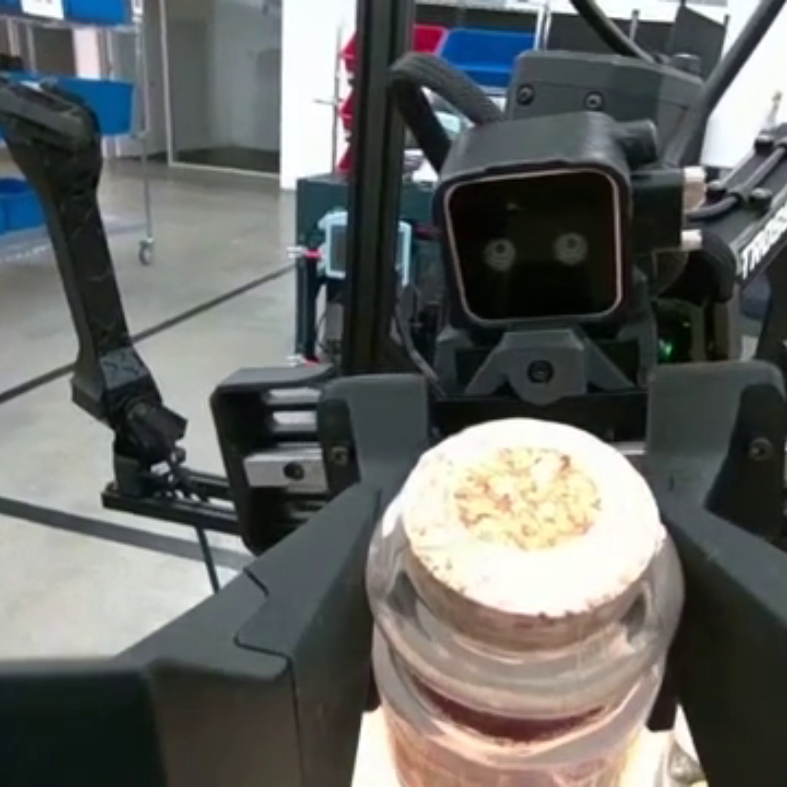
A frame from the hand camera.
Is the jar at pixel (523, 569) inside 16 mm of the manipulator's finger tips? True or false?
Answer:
False.
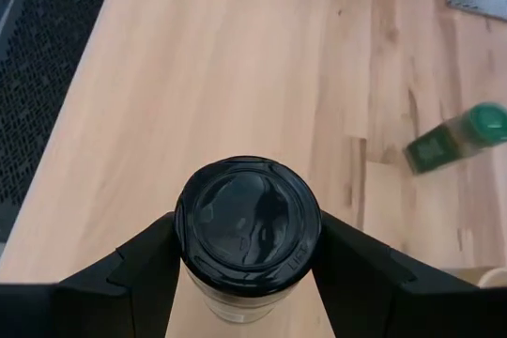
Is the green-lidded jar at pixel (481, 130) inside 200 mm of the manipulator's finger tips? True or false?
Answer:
False.
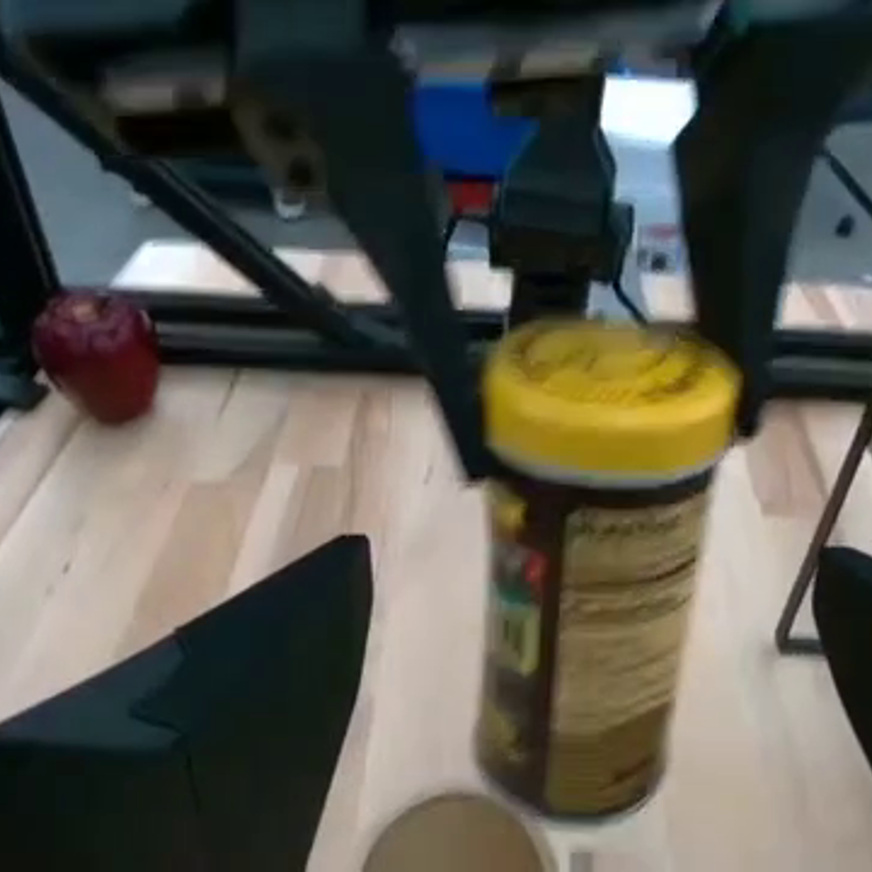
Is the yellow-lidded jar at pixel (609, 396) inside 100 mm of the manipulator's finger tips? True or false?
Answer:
True.
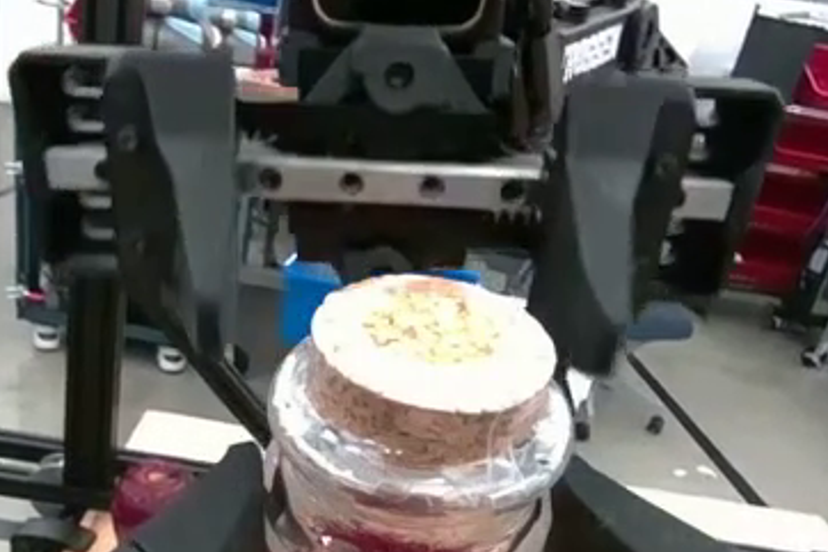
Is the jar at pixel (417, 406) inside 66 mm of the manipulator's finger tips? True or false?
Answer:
True.
